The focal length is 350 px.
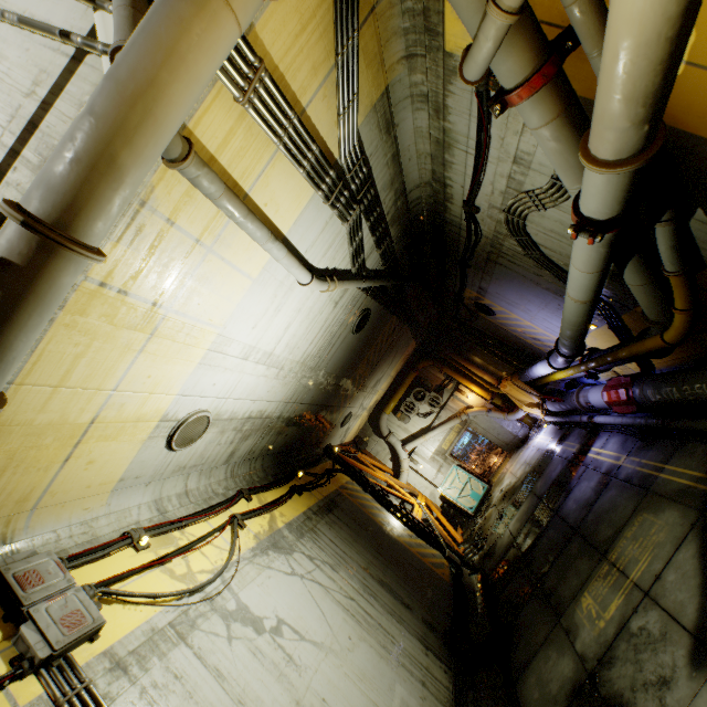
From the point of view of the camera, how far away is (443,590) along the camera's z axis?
10.1 meters

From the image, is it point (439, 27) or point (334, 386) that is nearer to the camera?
point (439, 27)

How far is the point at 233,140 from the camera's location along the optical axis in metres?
3.72

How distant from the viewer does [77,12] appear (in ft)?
11.6

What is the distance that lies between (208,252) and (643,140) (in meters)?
4.44

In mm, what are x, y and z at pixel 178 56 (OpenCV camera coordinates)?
(-1202, -2035, 2426)

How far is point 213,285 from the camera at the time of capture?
4.65 m

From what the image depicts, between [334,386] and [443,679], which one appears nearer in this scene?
[443,679]

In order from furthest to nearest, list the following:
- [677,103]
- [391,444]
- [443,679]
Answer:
1. [391,444]
2. [443,679]
3. [677,103]

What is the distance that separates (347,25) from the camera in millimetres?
3934

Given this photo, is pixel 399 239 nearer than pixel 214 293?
No

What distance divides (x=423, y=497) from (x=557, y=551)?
1040cm

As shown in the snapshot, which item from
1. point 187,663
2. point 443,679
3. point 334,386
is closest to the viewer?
point 187,663

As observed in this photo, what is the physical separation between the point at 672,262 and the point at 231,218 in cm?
553

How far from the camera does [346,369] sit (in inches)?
455

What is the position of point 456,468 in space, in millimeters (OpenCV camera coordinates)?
(5346, 5975, 18297)

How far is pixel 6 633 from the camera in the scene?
3447mm

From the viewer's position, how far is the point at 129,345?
4.09m

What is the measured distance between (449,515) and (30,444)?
18235 mm

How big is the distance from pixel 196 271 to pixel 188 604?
4.44 m

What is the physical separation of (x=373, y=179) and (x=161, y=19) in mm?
4474

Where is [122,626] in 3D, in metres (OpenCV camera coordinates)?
(-2.70, 3.19, 4.13)

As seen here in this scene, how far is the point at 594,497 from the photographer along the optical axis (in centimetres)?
831
